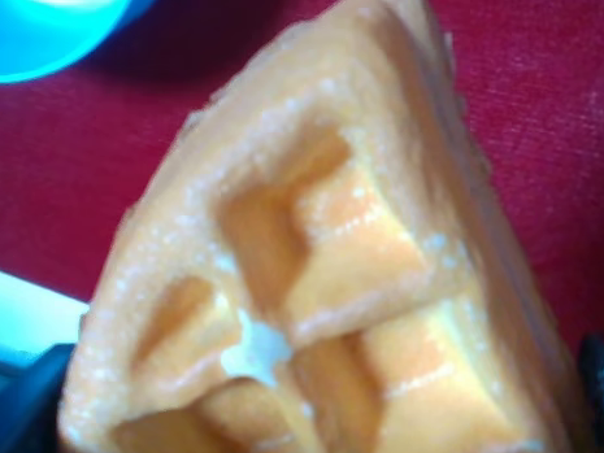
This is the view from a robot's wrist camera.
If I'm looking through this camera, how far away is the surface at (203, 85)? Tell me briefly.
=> It's 27.2 centimeters away.
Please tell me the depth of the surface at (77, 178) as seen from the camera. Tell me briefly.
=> Roughly 29.9 centimeters.
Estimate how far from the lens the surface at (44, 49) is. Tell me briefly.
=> It's 24.0 centimeters away.
